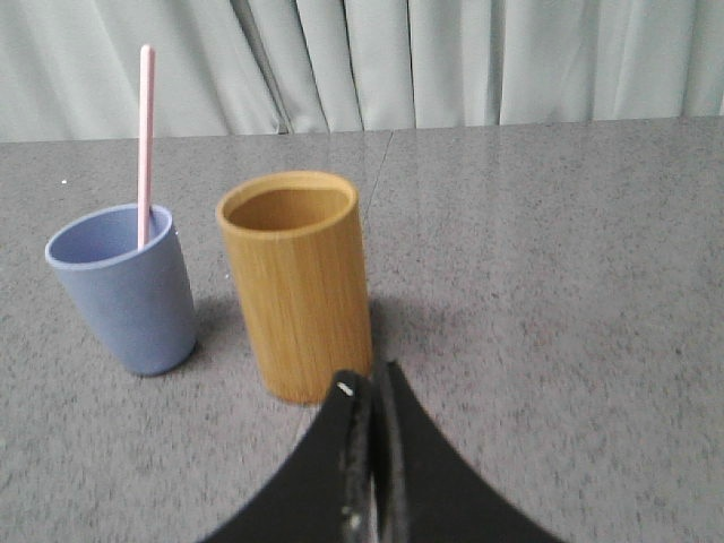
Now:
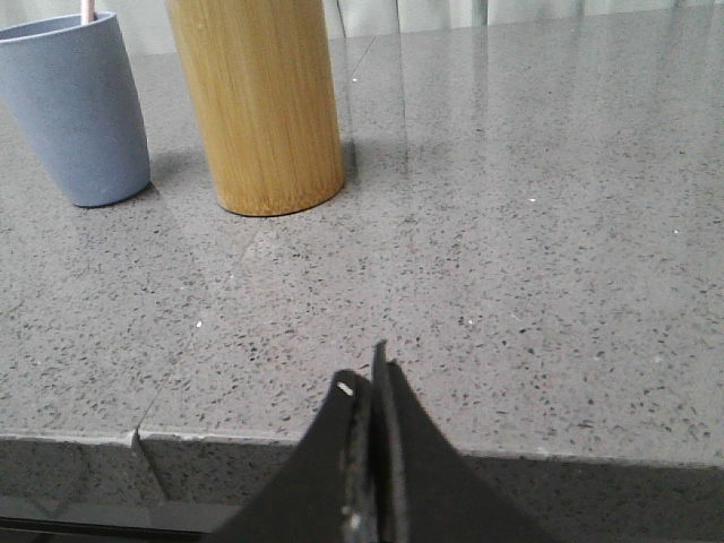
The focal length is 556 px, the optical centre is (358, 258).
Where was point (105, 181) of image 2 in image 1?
[159, 359]
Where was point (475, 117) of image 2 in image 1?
[490, 274]
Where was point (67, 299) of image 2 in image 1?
[136, 507]
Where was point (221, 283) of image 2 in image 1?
hidden
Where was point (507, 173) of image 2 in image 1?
[521, 364]
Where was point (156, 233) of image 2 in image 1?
[207, 419]
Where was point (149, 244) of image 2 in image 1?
[203, 435]
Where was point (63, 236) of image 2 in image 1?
[123, 415]
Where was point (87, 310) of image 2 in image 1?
[156, 524]
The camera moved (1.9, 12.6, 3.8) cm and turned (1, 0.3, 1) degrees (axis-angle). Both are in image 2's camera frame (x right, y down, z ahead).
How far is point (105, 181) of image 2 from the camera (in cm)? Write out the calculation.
In image 1: (159, 359)
Lens distortion: small
Without the rotation = (159, 359) rotated by (-1, -0.3, -1) degrees = (157, 373)
Shift in y = 373 - 181 = 192 px
Pixels from centre = 373 - 258 = 115 px
Depth = (focal length · move down - pixels from centre · move ahead) / shift = (556 · 12.6 - 115 · 3.8) / 192 = (7005.6 - 437) / 192 = 6568.6 / 192 = 34.2 cm
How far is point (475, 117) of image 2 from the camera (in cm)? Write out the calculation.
In image 1: (490, 274)
Lens distortion: small
Without the rotation = (490, 274) rotated by (-1, -0.3, -1) degrees = (487, 281)
Shift in y = 281 - 117 = 164 px
Pixels from centre = 281 - 258 = 23 px
Depth = (focal length · move down - pixels from centre · move ahead) / shift = (556 · 12.6 - 23 · 3.8) / 164 = (7005.6 - 87.4) / 164 = 6918.2 / 164 = 42.2 cm
